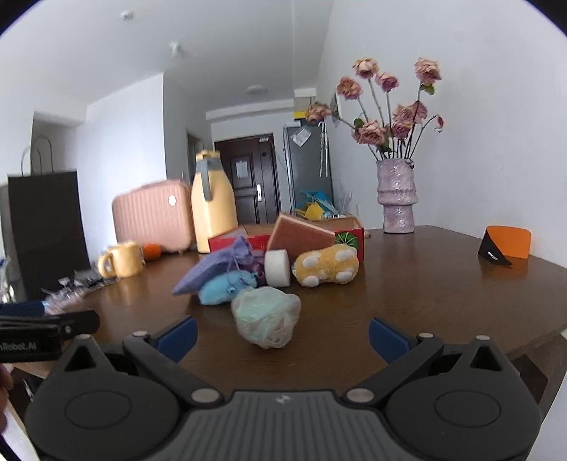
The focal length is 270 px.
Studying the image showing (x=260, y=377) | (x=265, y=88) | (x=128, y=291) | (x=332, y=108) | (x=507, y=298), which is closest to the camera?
(x=260, y=377)

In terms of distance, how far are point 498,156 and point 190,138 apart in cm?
417.4

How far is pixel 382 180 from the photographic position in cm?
78.8

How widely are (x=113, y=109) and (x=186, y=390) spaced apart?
3948mm

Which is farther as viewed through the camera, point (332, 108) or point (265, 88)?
point (265, 88)

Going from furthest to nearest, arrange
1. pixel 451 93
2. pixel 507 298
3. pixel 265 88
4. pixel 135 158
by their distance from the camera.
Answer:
pixel 265 88, pixel 135 158, pixel 451 93, pixel 507 298

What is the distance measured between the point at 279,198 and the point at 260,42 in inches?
122.15

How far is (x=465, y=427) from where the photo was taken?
0.040 meters

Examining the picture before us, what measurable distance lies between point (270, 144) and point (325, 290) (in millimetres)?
4965

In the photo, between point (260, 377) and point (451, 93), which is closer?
point (260, 377)

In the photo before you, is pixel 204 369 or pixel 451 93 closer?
pixel 204 369

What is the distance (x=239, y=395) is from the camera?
0.196 feet

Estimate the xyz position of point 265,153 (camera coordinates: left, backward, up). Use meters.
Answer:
(0.355, -4.875, 1.985)

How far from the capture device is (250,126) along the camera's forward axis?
4728 millimetres

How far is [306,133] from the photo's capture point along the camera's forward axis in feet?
10.357

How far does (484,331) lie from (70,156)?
443.5 centimetres

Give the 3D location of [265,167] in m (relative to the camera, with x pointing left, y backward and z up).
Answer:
(0.362, -4.939, 1.699)

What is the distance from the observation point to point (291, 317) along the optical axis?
0.247 meters

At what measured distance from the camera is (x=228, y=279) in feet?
1.203

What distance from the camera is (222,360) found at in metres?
0.239

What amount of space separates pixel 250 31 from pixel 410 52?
83.12 inches

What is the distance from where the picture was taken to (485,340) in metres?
0.076

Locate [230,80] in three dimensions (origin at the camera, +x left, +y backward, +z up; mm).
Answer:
(777, -3182, 2539)
